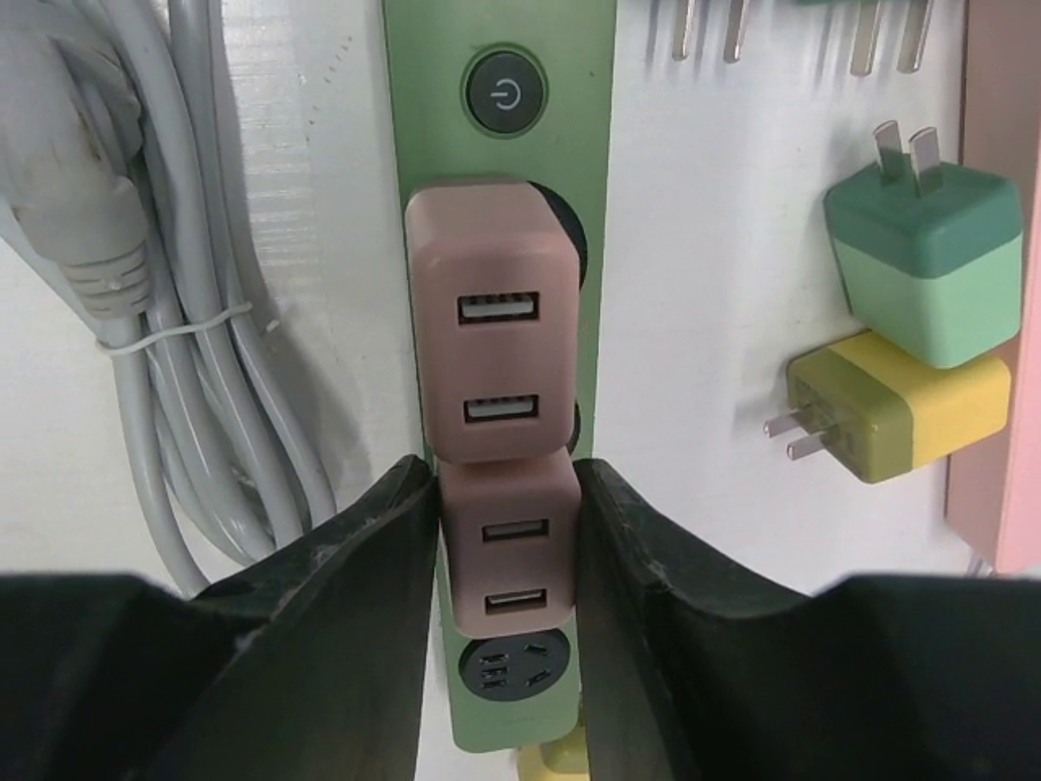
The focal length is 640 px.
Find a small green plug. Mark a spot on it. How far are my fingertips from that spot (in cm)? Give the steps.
Where the fingertips would meet: pixel (505, 465), depth ≈ 14.9 cm
Small green plug: pixel (927, 231), depth ≈ 14.7 cm
Forward = object depth − fingertip depth = 14.7 − 14.9 = -0.2 cm
Right of the fingertips ≈ 9.8 cm
Down from the fingertips ≈ -5.4 cm
Straight-line distance = √(forward² + right² + down²) = √((-0.2)² + 9.8² + (-5.4)²) = 11.2 cm
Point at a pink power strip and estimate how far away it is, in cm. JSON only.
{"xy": [996, 475], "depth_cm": 21.4}
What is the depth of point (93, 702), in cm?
3.3
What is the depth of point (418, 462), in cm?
13.3
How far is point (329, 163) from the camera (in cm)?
15.4
